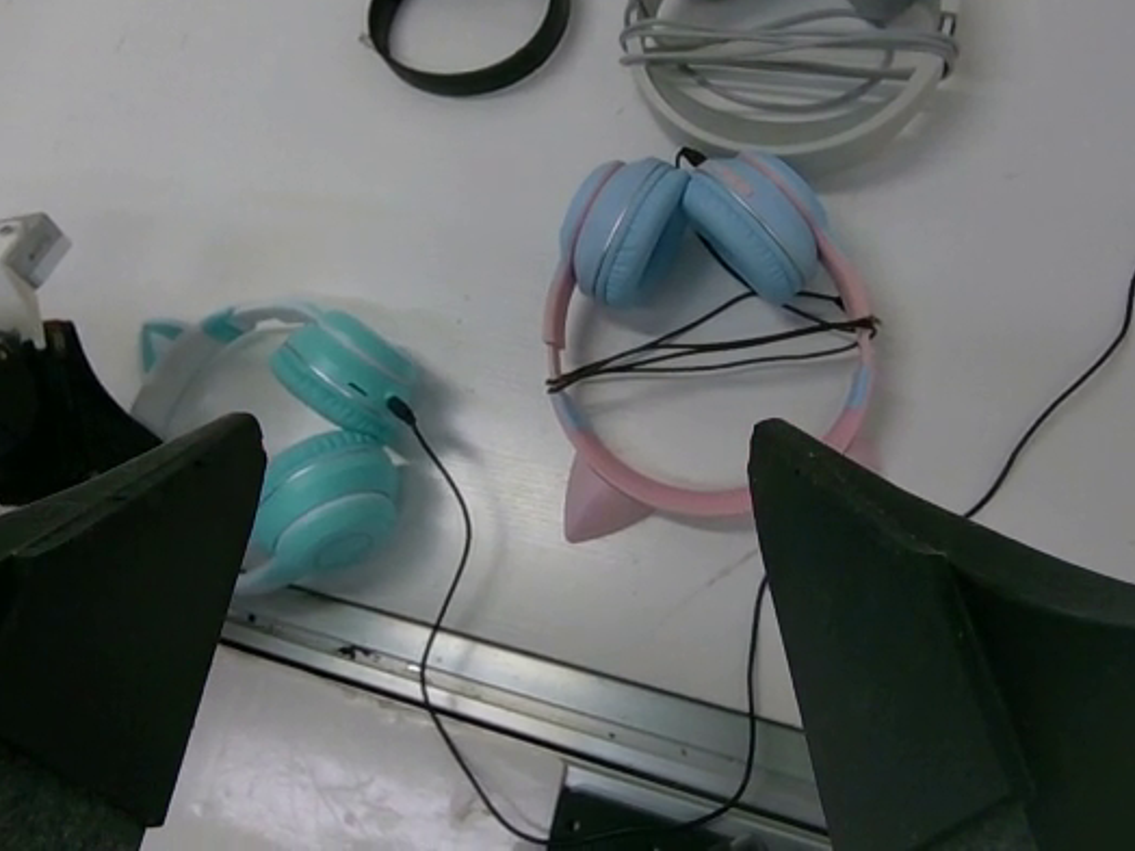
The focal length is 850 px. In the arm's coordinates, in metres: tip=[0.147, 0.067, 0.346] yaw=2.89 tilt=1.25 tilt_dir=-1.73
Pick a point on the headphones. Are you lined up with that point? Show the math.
Headphones: at (330, 492)
Spot straight below the gripper: (692, 582)
Offset right in the image ≈ -0.177 m
Offset up in the image ≈ 0.042 m
Image right, in the arm's axes = (cos(yaw), sin(yaw)) = (cos(2.89), sin(2.89)) = (-0.969, 0.249)
Image up, in the arm's axes = (-sin(yaw), cos(yaw)) = (-0.249, -0.969)
Move = offset right * image right + offset up * image up = -0.177 * (-0.969, 0.249) + 0.042 * (-0.249, -0.969) = (0.161, -0.085) m
New position = tip + move = (0.147, 0.067) + (0.161, -0.085) = (0.308, -0.018) m
Length of the move = sqrt(0.161^2 + (-0.085)^2) = 0.182 m
Lined up (within 0.02 m)? 0.182 >= 0.02, so no
